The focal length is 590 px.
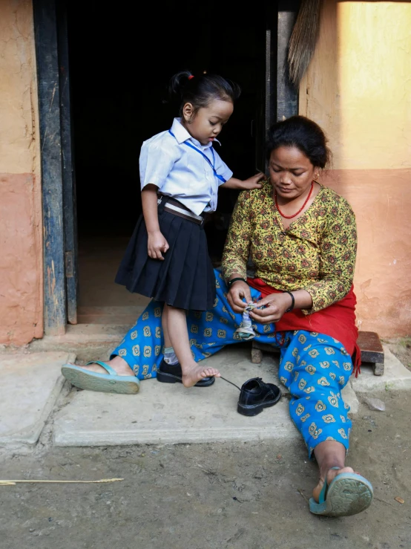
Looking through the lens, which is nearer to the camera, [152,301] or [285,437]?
[285,437]

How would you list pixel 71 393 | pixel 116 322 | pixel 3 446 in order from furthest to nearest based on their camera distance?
pixel 116 322 → pixel 71 393 → pixel 3 446

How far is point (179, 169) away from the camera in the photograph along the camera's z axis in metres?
2.65

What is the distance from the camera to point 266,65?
126 inches

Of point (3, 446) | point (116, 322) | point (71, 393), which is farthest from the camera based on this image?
point (116, 322)

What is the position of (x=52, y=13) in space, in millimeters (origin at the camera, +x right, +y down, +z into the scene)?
(-776, -1320, 2973)

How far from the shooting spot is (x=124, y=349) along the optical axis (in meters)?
2.82

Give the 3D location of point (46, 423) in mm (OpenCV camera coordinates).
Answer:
(-690, 643, 2543)

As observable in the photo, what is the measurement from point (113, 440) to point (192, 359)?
0.50m

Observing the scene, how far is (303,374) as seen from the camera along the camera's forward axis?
2.53m

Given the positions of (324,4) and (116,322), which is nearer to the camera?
(324,4)

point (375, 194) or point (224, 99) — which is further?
point (375, 194)

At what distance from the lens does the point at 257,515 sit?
203cm

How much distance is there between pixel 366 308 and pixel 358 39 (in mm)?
1445

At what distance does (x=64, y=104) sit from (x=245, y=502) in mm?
2223

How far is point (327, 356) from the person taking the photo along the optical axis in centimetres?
256

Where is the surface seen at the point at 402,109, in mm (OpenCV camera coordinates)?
(1044, -873, 3107)

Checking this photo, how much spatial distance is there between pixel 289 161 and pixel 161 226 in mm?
650

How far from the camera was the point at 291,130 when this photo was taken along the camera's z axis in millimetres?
2578

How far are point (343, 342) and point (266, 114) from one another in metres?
1.35

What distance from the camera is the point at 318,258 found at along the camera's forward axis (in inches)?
109

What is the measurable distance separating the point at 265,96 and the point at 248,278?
41.4 inches

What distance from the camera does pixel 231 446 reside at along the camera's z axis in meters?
2.44
